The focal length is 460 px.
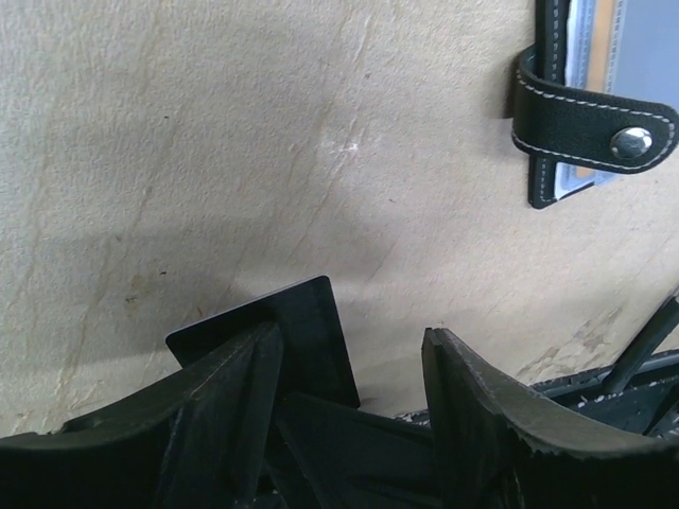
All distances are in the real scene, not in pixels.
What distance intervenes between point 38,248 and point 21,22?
0.050 metres

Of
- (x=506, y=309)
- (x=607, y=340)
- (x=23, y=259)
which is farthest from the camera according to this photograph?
(x=607, y=340)

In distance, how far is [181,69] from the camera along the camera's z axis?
10.0 cm

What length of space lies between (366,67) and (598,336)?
230mm

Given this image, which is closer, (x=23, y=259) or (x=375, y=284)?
(x=23, y=259)

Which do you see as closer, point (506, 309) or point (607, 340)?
point (506, 309)

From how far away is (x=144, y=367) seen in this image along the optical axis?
14.6cm

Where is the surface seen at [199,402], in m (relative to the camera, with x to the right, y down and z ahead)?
(-0.025, 0.027, 0.084)

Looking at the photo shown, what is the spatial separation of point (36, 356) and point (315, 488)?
9.3 cm

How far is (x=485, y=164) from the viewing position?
0.147m

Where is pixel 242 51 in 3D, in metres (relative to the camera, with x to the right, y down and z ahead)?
(-0.021, -0.045, 0.102)

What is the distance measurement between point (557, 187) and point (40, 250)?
0.157 metres

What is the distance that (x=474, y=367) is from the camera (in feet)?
0.327

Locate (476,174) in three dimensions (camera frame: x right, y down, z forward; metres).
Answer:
(0.046, -0.027, 0.148)

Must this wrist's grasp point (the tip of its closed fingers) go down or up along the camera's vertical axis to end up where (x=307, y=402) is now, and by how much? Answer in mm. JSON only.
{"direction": "down", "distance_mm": 28}

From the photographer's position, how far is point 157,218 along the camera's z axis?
118mm

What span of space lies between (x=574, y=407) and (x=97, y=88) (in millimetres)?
334

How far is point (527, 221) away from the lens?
17.2 cm

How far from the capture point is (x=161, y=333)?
0.140 metres

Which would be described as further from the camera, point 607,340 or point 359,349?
point 607,340

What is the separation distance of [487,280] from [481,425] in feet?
0.387

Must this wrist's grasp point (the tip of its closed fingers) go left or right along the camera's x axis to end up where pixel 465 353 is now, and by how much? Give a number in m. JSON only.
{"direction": "right", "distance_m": 0.027}

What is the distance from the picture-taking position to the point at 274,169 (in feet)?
0.399

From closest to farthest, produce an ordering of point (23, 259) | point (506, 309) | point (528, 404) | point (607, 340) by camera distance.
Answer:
point (528, 404), point (23, 259), point (506, 309), point (607, 340)

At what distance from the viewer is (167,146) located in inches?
4.28

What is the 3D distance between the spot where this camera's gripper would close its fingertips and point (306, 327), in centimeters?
1.9

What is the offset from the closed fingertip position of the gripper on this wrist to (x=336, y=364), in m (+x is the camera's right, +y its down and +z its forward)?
(-0.005, 0.017, 0.031)
